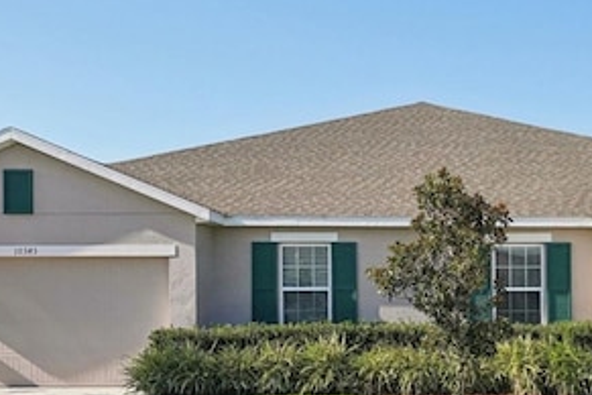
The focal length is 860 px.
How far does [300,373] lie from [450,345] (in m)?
2.57

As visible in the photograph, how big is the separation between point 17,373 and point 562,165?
10.9 m

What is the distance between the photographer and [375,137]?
19.2m

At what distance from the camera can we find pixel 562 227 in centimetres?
1450

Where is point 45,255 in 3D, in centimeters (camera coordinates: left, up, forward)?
(413, -98, 1505)

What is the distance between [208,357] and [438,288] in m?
3.93

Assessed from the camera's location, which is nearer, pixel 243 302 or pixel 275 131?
pixel 243 302

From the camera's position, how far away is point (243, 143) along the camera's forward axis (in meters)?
19.4

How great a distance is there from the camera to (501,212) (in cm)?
1143

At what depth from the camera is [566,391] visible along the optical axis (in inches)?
482

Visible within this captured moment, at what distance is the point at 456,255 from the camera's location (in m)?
11.4

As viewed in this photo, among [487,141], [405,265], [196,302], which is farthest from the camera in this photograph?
[487,141]

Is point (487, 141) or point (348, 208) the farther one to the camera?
point (487, 141)

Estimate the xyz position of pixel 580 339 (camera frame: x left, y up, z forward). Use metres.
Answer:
(-4.45, -2.22, 12.92)

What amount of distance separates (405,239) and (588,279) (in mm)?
3361

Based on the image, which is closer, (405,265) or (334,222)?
(405,265)

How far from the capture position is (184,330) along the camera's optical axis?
13.9m

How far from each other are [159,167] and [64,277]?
3.71 meters

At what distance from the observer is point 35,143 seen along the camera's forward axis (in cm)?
1490

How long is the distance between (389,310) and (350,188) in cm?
255

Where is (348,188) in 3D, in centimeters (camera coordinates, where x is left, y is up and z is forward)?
(-102, 17, 1620)

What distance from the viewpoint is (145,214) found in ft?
48.6

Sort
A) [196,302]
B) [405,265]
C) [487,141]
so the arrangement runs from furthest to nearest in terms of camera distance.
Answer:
[487,141] → [196,302] → [405,265]
